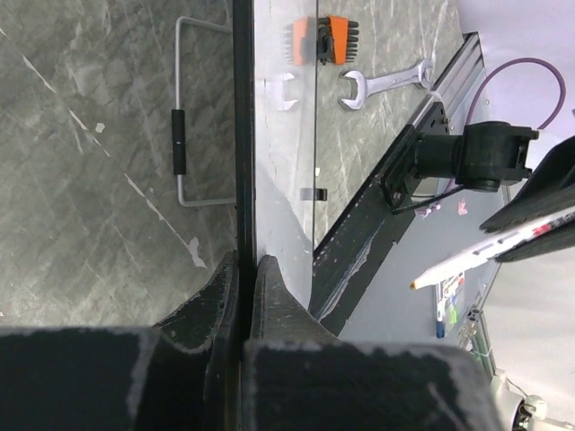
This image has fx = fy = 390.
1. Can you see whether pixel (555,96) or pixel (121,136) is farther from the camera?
It would be pixel (555,96).
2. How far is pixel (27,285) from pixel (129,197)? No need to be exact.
Close to 9 centimeters.
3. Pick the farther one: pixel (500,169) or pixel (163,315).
I think pixel (500,169).
